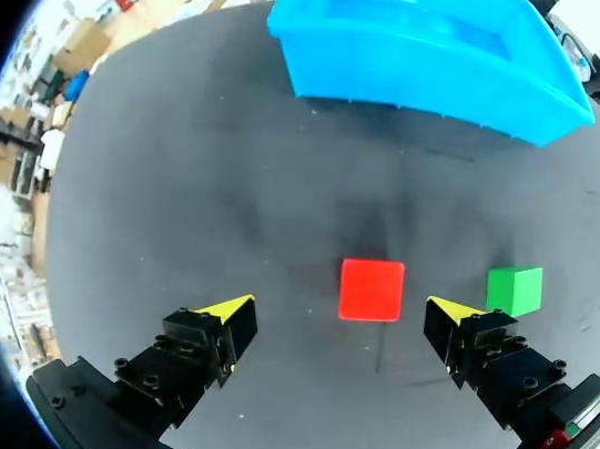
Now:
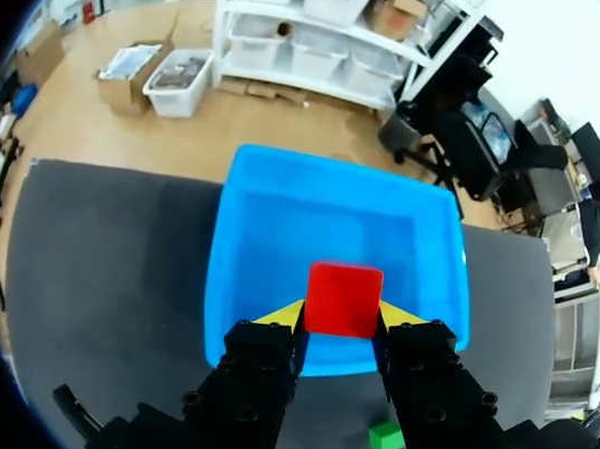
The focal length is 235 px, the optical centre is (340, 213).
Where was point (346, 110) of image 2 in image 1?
hidden
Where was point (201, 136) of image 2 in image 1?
hidden
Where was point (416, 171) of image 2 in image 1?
hidden
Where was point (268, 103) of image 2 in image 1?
hidden
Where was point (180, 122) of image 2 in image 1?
hidden
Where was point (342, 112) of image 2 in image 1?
hidden
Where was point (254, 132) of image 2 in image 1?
hidden
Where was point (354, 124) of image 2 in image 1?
hidden
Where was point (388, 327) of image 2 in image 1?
on the gripper
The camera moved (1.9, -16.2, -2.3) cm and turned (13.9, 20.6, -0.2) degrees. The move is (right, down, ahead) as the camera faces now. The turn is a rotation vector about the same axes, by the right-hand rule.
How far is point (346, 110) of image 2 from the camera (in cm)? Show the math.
Same point in image 1: hidden, so can't triangulate
Depth by eye ~ 139.3 cm
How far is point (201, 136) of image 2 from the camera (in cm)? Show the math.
Same point in image 1: hidden, so can't triangulate
Depth by eye ~ 98.6 cm
